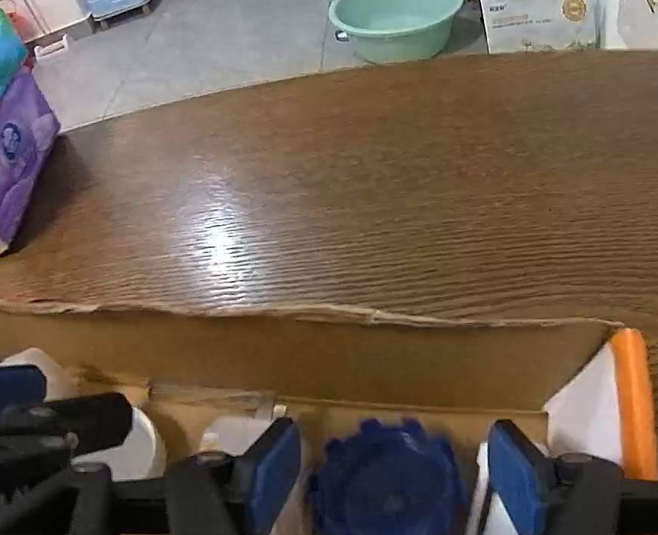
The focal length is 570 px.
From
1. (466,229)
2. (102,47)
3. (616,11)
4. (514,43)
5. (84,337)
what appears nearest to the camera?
(84,337)

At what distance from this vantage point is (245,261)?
11.15 inches

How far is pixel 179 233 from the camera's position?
12.08 inches

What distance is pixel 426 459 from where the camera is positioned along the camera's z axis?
7.10 inches

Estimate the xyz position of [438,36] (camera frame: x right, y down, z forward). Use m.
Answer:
(0.306, -0.683, 1.541)

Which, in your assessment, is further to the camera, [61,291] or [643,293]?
[61,291]

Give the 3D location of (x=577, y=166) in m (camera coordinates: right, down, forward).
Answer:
(0.130, -0.055, 0.276)

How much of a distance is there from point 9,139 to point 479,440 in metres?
0.34

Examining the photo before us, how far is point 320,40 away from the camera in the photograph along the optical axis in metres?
1.88

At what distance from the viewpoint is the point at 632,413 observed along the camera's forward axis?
0.427ft

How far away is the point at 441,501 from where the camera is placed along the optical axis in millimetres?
172

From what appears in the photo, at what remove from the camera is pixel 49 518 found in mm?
76

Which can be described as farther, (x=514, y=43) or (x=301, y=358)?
(x=514, y=43)

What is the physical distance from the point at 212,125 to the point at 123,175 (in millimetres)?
67

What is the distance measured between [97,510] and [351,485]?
0.12 metres

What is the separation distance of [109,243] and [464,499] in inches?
9.59

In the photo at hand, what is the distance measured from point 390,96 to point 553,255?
15.3 centimetres

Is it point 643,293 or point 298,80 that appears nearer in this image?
point 643,293

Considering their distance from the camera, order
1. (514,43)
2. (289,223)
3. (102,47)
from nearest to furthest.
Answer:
(289,223) < (514,43) < (102,47)

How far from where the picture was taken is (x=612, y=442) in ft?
0.46

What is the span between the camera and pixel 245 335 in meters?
0.19

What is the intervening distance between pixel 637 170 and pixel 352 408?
194 millimetres

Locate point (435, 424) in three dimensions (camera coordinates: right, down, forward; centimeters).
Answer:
(3.9, 5.9, 20.4)
